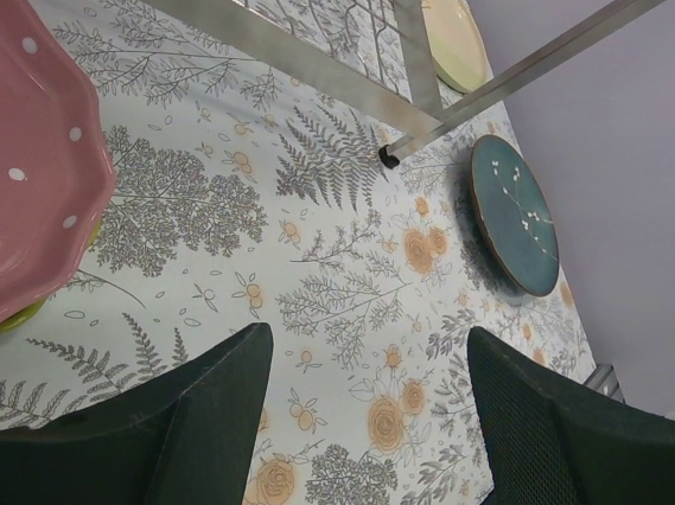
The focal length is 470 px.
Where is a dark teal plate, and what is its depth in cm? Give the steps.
Position in the image: (513, 215)
Edges: (482, 138), (544, 294)
Size in pixels = sqrt((544 - 482)^2 + (294 - 138)^2) = 168 px
Physical size ≈ 21.2 cm
Depth = focal length * physical size / size in pixels = 470 * 21.2 / 168 = 59.3 cm
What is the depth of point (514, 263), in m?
0.58
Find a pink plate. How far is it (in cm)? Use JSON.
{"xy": [56, 171], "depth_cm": 21.0}
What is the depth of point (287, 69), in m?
0.31
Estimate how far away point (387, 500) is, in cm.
33.6
